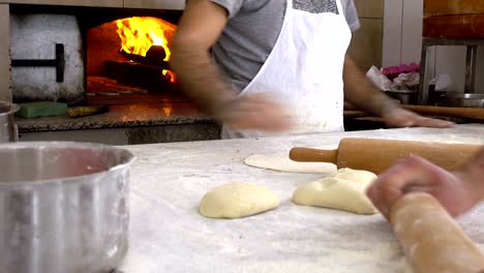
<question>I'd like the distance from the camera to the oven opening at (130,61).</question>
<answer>~4.26 m</answer>
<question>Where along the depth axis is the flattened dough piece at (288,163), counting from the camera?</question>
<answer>~2.06 m</answer>
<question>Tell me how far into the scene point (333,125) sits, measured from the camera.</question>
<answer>~2.65 m</answer>
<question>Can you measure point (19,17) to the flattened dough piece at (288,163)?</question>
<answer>~1.69 m</answer>
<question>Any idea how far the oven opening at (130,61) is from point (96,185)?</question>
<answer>~2.88 m</answer>
